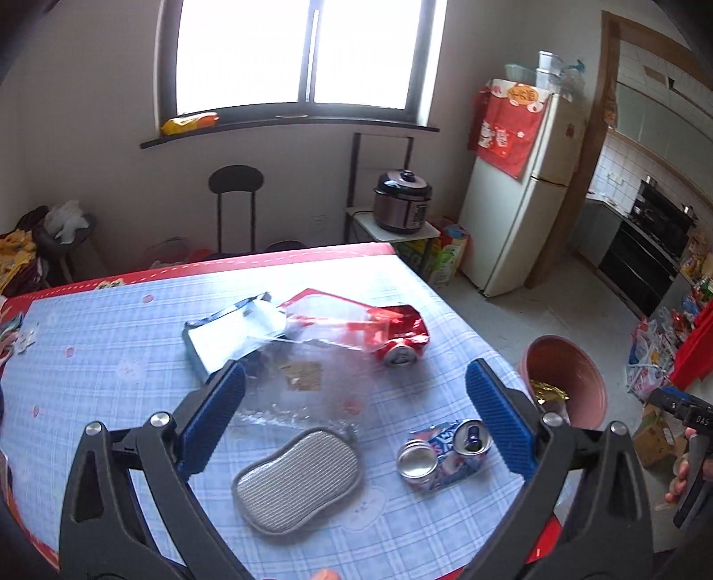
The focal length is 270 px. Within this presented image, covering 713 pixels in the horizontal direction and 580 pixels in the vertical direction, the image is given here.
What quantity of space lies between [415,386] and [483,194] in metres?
1.513

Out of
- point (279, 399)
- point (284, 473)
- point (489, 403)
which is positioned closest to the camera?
point (489, 403)

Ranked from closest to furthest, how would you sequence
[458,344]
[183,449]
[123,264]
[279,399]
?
[183,449] → [279,399] → [458,344] → [123,264]

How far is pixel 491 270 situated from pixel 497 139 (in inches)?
32.00

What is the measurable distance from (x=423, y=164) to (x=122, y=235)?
174.4 cm

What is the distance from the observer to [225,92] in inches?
37.13

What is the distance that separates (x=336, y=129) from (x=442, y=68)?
757 mm

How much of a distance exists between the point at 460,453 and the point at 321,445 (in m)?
0.169

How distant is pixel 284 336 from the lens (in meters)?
0.377

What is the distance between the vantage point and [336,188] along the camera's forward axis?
142.7 centimetres

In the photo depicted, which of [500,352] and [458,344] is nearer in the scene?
[458,344]

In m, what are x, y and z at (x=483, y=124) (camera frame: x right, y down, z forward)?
(0.768, -0.981, 1.326)

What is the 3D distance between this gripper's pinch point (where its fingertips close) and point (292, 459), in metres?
0.218

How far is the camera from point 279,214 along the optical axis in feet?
4.523

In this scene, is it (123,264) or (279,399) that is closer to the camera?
(279,399)

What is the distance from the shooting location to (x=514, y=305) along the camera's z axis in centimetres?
167.8

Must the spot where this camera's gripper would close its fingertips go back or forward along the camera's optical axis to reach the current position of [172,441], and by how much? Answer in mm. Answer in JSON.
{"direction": "back", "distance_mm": 72}

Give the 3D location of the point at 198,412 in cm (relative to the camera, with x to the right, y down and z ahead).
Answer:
(-5.2, 4.1, 7.2)

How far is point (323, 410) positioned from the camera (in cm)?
32.4

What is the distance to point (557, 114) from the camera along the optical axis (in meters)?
0.891

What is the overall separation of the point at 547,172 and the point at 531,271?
875 mm

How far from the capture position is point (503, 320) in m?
1.563

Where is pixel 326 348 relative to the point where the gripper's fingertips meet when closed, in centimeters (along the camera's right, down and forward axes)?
(-3.8, 4.4, 21.4)

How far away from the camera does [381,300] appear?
0.512 meters

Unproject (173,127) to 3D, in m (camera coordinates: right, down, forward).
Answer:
(-0.783, -0.678, 0.827)

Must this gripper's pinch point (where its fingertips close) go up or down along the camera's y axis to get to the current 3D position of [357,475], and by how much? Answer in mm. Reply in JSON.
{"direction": "down", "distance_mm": 182}

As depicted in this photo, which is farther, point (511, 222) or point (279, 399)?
point (511, 222)
